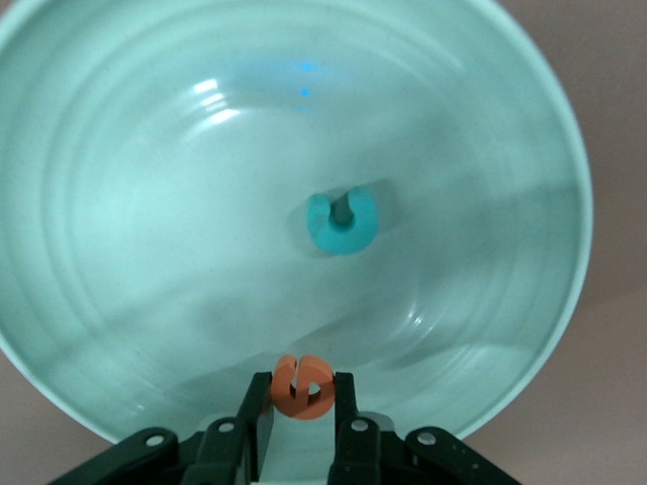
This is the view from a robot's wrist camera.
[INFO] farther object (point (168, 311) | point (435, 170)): Point (168, 311)
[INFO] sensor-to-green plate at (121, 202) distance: 131 mm
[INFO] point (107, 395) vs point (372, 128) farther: Point (107, 395)
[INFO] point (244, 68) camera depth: 113 mm
